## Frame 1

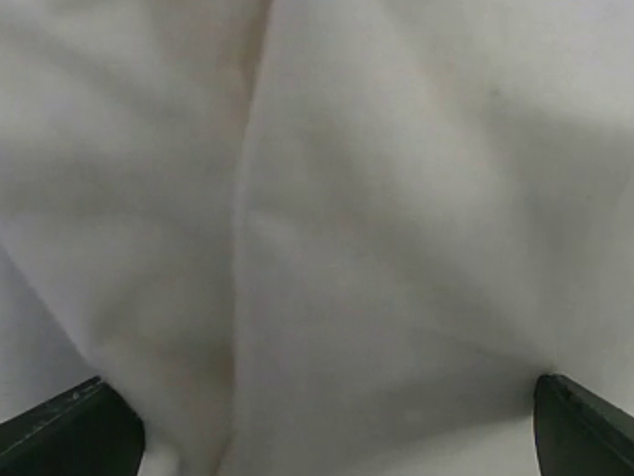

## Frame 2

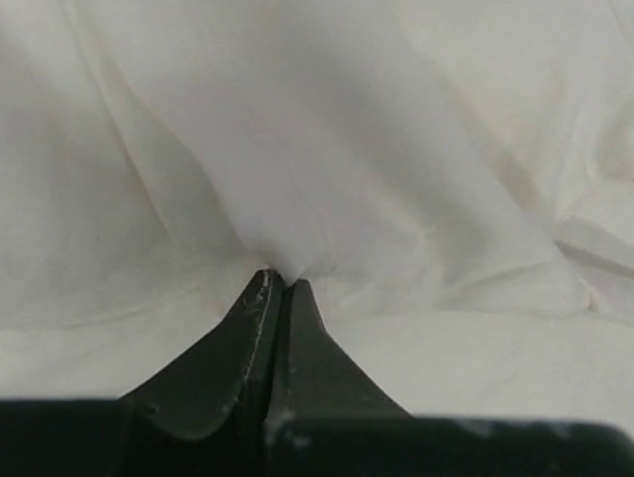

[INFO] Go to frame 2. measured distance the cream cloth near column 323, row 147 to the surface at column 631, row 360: 15.6 centimetres
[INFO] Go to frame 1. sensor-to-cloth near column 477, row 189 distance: 13.3 centimetres
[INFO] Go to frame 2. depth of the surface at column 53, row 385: 17.7 centimetres
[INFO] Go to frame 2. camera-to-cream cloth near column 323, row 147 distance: 16.5 centimetres
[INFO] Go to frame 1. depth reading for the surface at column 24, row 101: 12.4 centimetres
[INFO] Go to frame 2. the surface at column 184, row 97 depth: 14.9 centimetres
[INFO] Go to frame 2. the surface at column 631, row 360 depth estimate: 24.2 centimetres
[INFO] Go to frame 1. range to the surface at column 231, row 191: 13.6 centimetres
